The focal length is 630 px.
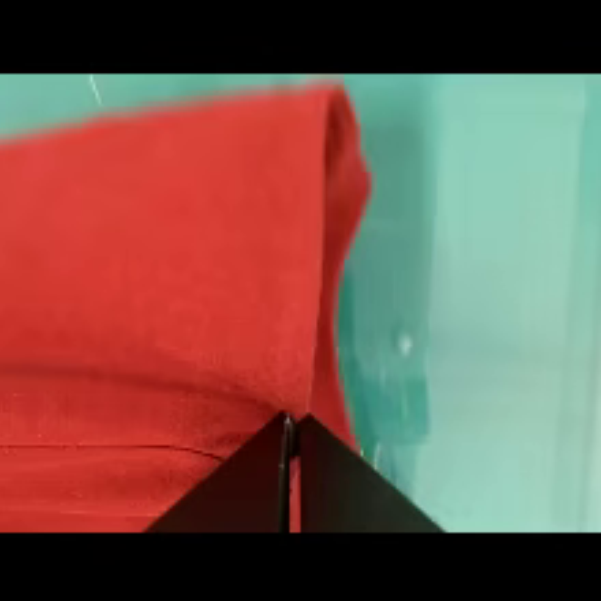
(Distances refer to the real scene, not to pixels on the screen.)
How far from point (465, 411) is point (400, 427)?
0.03 m

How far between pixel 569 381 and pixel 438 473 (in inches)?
2.49

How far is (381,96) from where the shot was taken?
0.853 ft

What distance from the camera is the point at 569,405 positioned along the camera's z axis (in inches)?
10.00

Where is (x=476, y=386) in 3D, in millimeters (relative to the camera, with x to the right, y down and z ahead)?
(70, 35, 254)

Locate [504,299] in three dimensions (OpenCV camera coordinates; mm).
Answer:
(81, 0, 256)

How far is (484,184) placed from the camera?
0.26m

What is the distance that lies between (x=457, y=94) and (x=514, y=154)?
0.108 ft

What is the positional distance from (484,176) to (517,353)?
0.07m

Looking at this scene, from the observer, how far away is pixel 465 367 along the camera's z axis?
0.26 meters

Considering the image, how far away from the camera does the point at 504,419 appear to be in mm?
256

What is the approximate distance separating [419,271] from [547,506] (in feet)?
0.35

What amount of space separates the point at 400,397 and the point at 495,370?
0.04m

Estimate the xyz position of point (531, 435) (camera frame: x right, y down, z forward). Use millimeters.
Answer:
(92, 54, 253)

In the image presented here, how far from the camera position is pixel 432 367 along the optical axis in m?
0.26

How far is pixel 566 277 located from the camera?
0.840 feet

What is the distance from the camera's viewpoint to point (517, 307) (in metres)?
0.26

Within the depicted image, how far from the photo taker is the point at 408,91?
0.853ft
